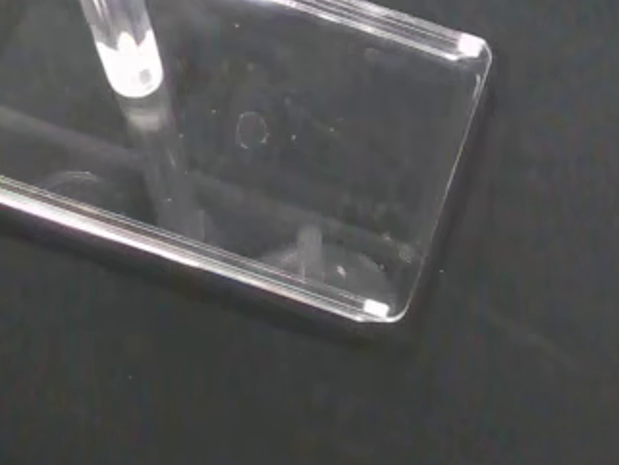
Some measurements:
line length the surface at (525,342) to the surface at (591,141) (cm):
7
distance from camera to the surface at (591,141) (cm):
36
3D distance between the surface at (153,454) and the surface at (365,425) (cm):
6
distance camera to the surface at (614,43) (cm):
37
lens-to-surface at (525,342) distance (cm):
34
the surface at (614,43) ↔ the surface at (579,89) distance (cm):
2
